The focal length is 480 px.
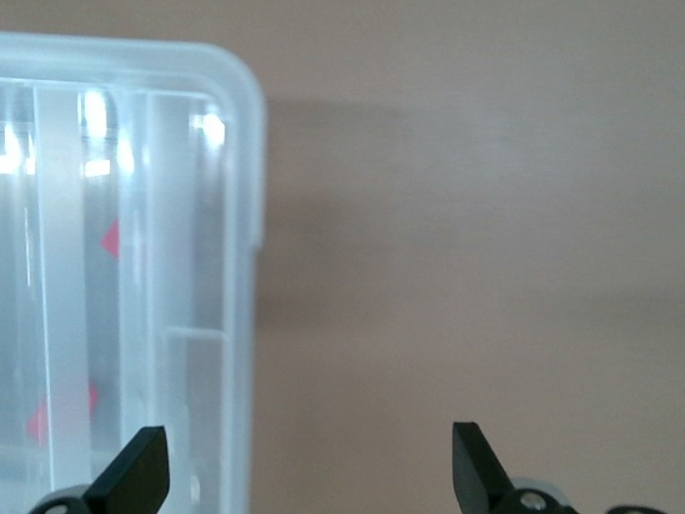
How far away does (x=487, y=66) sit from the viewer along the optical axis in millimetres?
409

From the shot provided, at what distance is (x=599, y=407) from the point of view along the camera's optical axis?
0.459m

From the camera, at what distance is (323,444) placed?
0.472m

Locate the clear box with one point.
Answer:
[90,268]

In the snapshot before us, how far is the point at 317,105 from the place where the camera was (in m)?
0.417

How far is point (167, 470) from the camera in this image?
0.151m

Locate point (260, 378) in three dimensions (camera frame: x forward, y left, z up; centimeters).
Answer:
(46.2, 7.9, -11.6)

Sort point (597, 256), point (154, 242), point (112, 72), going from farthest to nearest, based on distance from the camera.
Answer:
1. point (597, 256)
2. point (154, 242)
3. point (112, 72)

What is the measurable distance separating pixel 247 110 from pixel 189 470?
0.246 metres

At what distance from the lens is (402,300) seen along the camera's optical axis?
44.6 cm

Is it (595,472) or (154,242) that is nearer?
(154,242)

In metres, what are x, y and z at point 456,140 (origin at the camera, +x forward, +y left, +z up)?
(0.420, -0.099, 0.102)

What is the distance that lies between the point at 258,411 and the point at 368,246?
0.193m

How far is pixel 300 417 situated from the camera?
468mm

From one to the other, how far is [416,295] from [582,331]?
15.9cm

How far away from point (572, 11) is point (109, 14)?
0.391 metres

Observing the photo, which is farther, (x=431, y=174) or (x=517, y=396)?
(x=517, y=396)

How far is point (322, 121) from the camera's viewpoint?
0.420m
